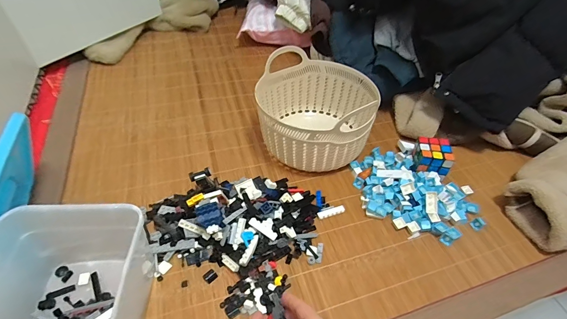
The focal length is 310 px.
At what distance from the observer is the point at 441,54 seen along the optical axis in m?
0.60

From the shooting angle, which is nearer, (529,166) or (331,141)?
(331,141)

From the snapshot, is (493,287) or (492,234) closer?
(493,287)

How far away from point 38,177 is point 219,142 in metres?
0.30

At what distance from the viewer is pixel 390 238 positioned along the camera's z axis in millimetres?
499

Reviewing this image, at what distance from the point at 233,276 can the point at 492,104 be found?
0.57 m

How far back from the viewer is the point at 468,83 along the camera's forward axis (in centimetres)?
58.0

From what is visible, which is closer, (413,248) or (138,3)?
(413,248)

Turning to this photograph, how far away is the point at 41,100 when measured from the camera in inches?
28.72

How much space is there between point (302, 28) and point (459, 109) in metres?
0.45

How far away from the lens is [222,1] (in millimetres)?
1074

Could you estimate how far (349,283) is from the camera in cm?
44.4

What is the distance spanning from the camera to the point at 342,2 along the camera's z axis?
718 millimetres

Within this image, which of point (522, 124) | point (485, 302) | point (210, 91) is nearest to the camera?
point (485, 302)

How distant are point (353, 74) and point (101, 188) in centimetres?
51.0

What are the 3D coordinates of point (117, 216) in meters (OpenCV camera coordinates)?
(-0.199, 0.070, 0.402)

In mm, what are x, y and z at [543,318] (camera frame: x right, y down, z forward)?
(724, 443, 791)

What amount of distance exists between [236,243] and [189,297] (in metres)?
0.09

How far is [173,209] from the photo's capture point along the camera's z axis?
0.52m

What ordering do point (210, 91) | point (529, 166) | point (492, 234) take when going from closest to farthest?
point (492, 234), point (529, 166), point (210, 91)

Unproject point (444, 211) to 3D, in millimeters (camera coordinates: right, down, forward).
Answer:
(277, 89, 510)

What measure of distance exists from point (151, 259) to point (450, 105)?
627 mm

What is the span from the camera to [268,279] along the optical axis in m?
0.44
